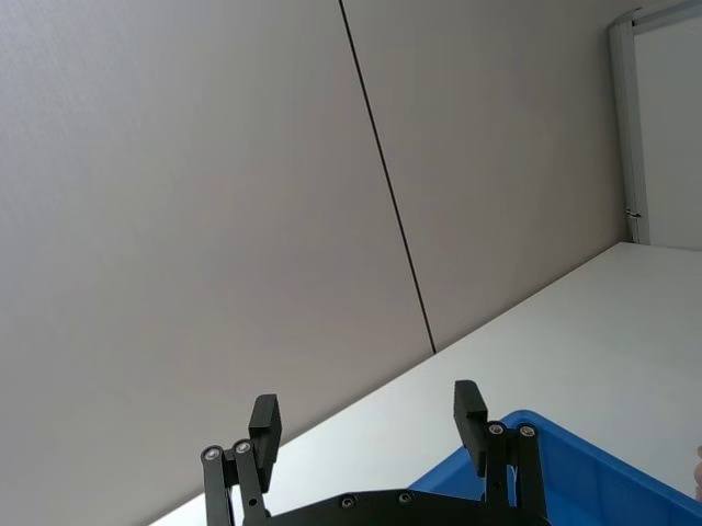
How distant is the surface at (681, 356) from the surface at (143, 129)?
598 millimetres

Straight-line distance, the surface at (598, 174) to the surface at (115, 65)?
699 millimetres

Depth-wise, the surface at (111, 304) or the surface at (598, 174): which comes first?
the surface at (111, 304)

